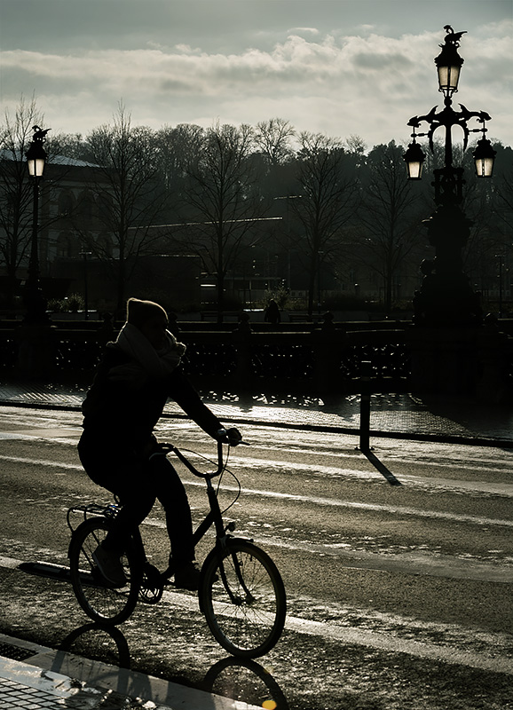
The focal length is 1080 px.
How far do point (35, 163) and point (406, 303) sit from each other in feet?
130

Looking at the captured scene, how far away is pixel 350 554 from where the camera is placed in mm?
7723

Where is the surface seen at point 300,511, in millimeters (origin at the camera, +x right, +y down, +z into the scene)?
(386, 1376, 9484)

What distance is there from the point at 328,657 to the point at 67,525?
3634 millimetres

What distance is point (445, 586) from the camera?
22.4ft

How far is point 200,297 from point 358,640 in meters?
67.3

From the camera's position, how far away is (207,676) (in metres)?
5.09

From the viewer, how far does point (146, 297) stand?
58.7 meters

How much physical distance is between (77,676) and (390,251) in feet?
170

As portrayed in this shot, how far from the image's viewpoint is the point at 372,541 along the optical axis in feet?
26.8

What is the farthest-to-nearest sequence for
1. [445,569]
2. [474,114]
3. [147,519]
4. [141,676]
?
[474,114] → [147,519] → [445,569] → [141,676]

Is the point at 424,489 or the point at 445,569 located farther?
the point at 424,489

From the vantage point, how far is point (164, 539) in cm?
823

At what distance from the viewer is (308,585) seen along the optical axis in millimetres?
6840

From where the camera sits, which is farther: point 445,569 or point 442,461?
point 442,461

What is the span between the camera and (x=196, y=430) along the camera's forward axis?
53.8ft

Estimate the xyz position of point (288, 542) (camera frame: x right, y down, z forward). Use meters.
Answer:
(0.24, 1.41, 8.09)

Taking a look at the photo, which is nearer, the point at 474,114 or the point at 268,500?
the point at 268,500

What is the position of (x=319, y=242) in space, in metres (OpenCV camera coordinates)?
(3.27, -5.87, 56.50)

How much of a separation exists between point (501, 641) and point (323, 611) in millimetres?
1083

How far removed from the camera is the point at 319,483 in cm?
1123

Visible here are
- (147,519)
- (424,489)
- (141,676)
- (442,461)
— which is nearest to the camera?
(141,676)

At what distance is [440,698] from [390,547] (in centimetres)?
321
